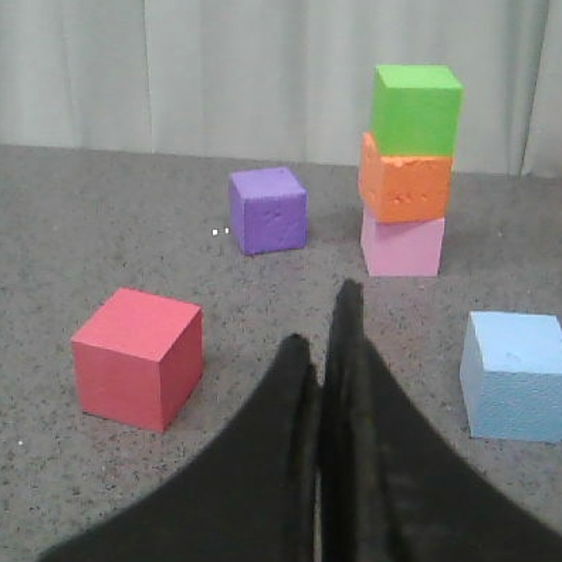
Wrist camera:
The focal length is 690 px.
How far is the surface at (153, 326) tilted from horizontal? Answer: Roughly 1°
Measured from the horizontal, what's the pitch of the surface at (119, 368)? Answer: Roughly 89°
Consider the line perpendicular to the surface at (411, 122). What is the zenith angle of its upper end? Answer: Roughly 88°
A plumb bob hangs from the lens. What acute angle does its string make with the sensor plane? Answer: Roughly 33°
